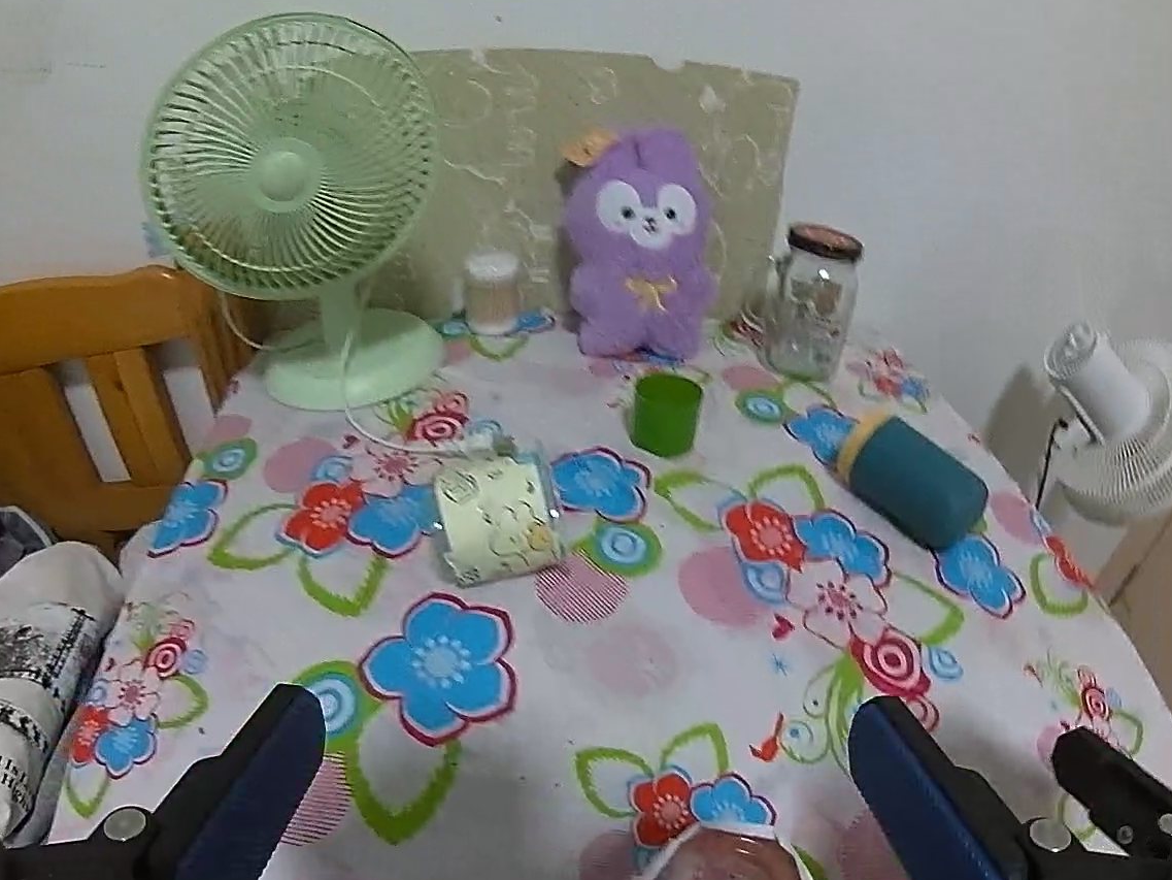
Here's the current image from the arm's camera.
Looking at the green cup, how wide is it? 5.0 cm.
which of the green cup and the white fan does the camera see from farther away The white fan.
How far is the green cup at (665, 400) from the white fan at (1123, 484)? 66.1 cm.
